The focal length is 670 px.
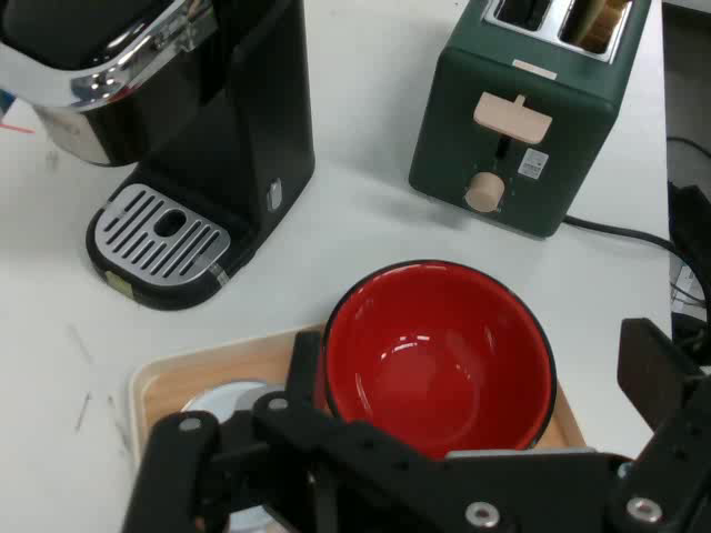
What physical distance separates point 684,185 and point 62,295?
1.28 m

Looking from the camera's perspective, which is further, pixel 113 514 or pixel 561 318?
pixel 561 318

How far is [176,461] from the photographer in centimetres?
11.6

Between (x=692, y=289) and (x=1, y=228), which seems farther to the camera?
(x=692, y=289)

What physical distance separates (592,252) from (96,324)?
1.330ft

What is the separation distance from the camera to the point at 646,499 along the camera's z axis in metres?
0.10

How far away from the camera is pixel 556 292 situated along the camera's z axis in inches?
21.69

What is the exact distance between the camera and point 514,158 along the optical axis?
1.656ft

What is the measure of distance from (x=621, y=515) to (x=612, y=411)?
444mm

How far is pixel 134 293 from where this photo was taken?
50.9 cm

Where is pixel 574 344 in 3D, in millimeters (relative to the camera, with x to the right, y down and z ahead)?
(171, 62, 527)

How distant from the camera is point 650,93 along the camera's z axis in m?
0.68

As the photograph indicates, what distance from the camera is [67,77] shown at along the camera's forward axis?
32.0 centimetres

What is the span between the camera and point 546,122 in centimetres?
44.8

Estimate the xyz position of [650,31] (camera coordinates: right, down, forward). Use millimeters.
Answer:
(319, -255, 737)

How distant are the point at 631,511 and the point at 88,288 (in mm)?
495

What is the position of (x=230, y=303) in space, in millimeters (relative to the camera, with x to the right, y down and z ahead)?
(-98, 30, 524)

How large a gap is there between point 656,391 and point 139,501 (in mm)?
119

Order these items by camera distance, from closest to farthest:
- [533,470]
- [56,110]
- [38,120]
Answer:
[533,470] < [56,110] < [38,120]

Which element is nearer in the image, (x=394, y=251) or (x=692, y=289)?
(x=394, y=251)

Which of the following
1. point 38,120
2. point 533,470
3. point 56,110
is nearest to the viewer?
point 533,470

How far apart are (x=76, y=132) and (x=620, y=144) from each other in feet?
1.62

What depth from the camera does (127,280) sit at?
0.50 meters
